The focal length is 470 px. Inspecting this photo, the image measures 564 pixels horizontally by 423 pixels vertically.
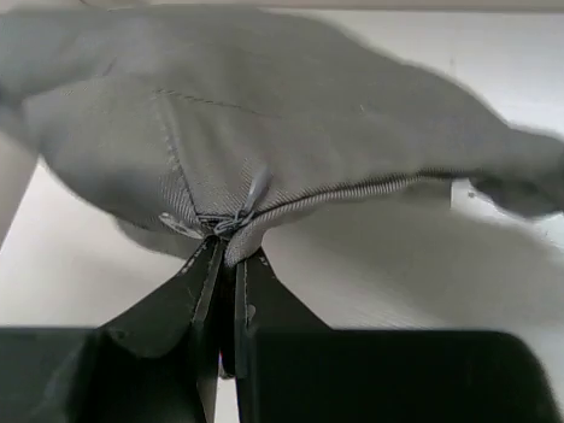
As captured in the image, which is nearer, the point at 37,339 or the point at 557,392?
the point at 37,339

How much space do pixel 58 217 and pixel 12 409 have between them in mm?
813

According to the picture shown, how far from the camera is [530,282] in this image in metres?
0.459

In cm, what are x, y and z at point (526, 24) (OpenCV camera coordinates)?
(27.1, -20.8, 53.2)

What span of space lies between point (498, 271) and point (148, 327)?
1.508 feet

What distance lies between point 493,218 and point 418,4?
0.270 metres

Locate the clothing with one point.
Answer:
(263,131)

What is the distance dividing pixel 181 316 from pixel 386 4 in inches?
23.04

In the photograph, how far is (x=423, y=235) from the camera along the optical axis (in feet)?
1.682

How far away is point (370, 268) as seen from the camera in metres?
0.526

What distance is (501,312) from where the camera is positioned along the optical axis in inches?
18.18

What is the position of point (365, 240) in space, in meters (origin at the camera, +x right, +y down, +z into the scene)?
(0.093, 0.032, 0.537)

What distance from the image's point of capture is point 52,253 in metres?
0.744

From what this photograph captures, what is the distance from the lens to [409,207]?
529mm

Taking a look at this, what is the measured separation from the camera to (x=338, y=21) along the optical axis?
641mm

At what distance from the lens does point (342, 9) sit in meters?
0.631

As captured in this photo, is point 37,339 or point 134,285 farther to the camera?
point 134,285

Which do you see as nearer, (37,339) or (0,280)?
(37,339)
